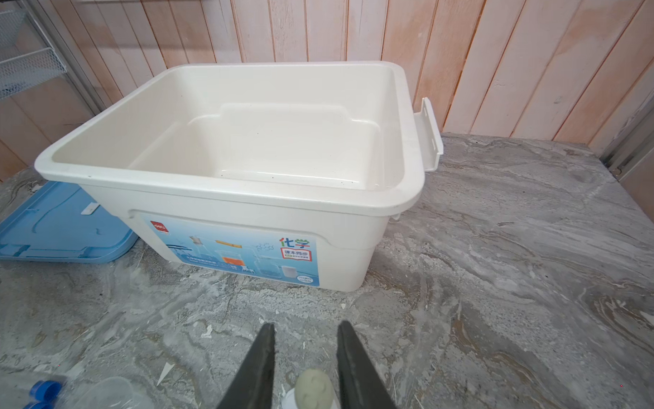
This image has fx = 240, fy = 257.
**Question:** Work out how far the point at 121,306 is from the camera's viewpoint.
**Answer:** 27.7cm

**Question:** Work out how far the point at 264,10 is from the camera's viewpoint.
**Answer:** 42.5cm

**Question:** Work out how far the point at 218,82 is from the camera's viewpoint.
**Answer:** 33.3cm

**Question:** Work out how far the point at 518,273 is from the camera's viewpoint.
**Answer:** 31.1cm

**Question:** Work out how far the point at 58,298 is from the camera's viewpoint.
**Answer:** 28.1cm

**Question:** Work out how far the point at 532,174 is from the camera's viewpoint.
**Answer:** 42.5cm

